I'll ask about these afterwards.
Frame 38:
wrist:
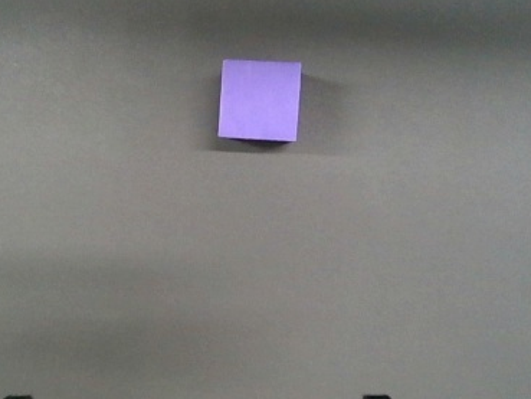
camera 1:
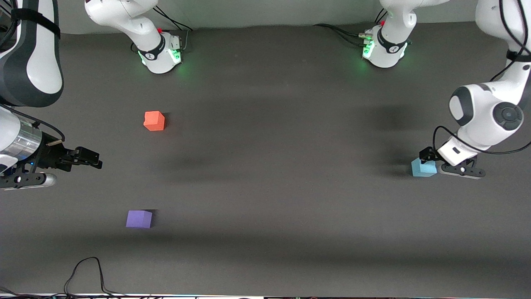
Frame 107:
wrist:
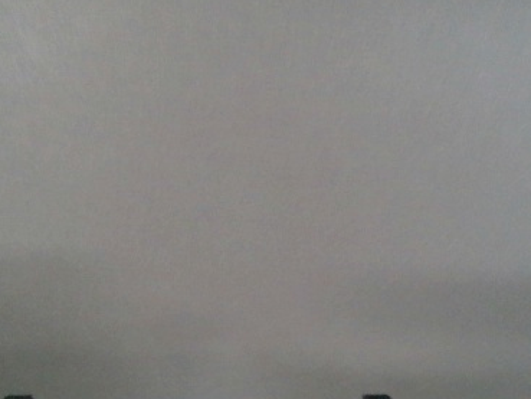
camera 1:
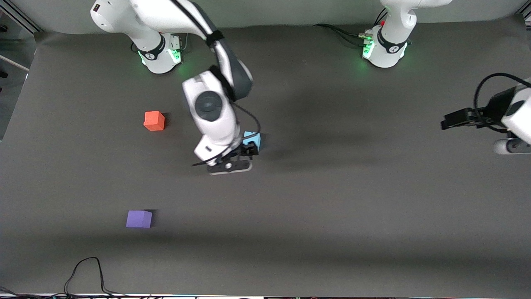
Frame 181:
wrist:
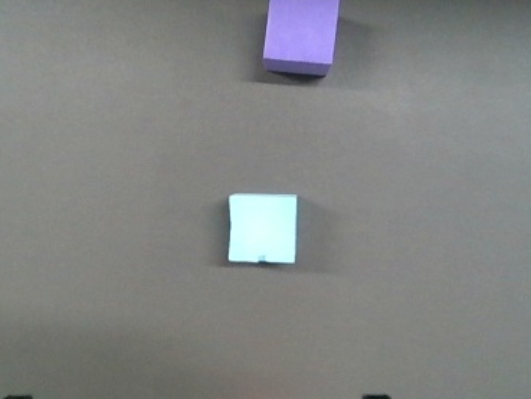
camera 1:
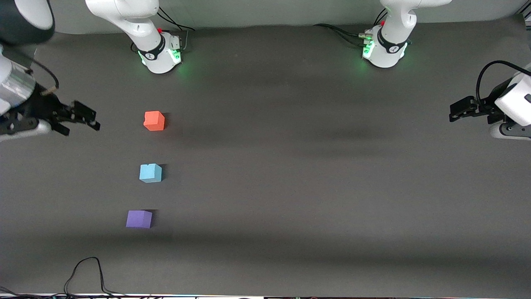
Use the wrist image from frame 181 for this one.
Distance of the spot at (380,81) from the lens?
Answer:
55.8 cm from the camera.
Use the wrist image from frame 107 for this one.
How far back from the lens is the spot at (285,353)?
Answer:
The spot at (285,353) sits about 32.4 cm away.
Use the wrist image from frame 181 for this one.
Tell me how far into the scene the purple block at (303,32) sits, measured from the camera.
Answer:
Roughly 50.2 cm.
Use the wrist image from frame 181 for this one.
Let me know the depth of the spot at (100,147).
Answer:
Somewhere near 56.8 cm.
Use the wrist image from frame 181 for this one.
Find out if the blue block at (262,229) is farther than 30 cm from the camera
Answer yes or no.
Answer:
Yes.
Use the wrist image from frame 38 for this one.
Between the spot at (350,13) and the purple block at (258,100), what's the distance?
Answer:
roughly 12.4 cm
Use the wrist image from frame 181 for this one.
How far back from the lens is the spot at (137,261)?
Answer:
Close to 57.1 cm.
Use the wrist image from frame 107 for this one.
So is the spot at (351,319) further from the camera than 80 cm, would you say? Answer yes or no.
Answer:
No.
